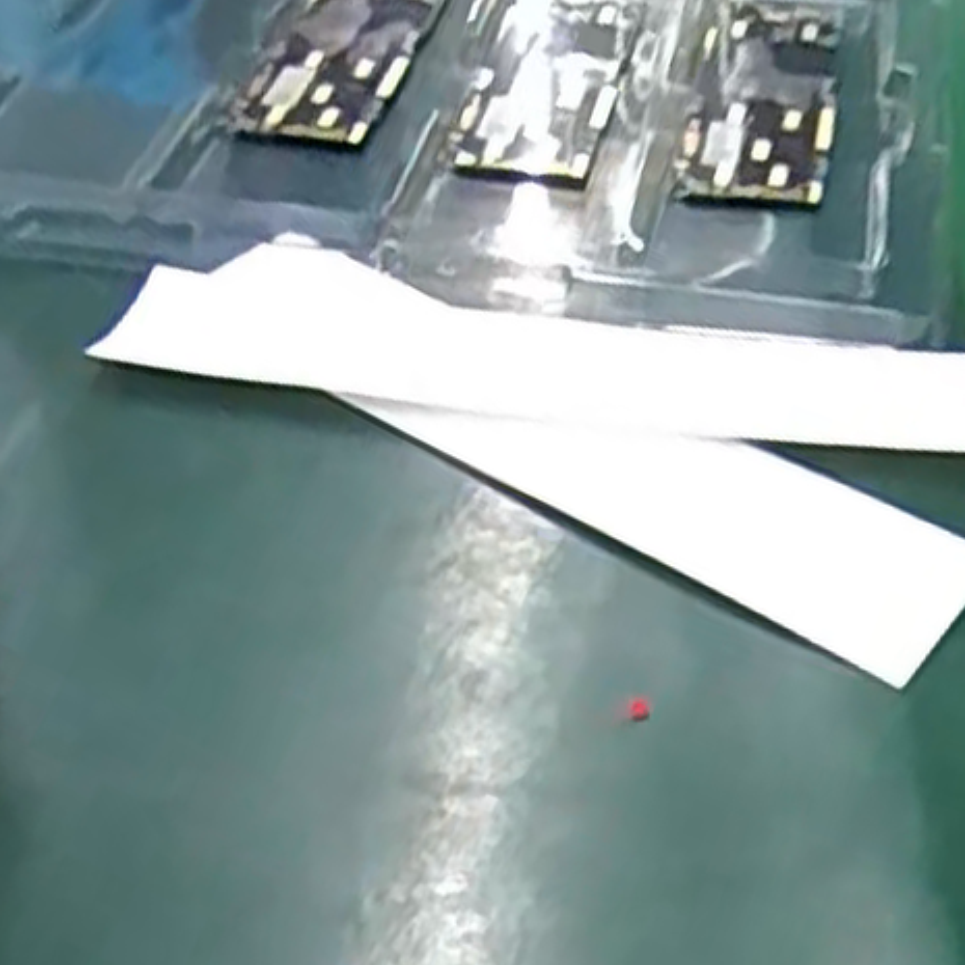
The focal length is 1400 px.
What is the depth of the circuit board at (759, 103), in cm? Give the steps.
Edge pixels: (759, 0), (759, 207)
Physical size ≈ 6.7 cm
Apparent size = 207 - 0 = 207 px
Depth = focal length * physical size / apparent size = 1400 * 6.7 / 207 = 45.3 cm
